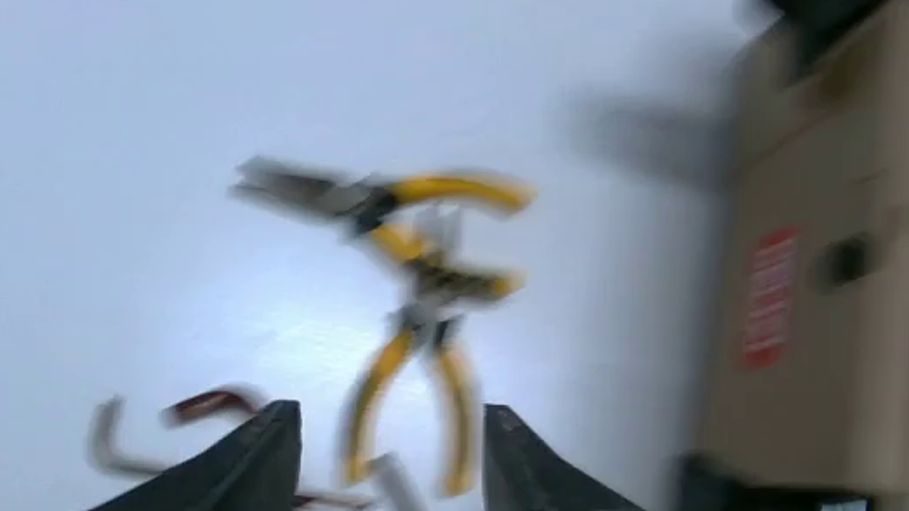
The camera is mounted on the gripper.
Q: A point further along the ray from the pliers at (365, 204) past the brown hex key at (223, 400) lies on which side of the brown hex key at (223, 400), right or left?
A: left
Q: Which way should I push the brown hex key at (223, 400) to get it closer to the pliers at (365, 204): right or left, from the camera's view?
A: right
